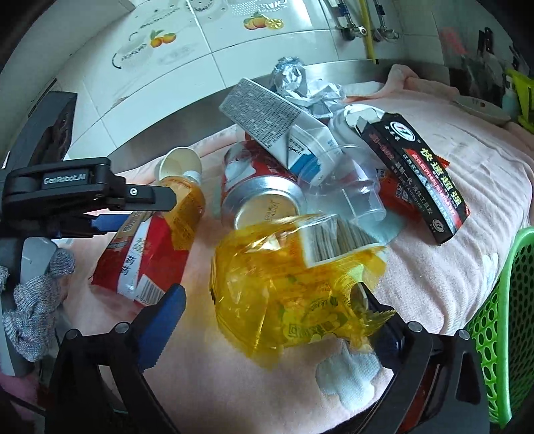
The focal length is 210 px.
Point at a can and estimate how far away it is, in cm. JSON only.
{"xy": [258, 190], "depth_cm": 13.0}
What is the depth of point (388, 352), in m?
0.061
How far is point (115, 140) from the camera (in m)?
0.395
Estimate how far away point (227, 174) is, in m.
0.161
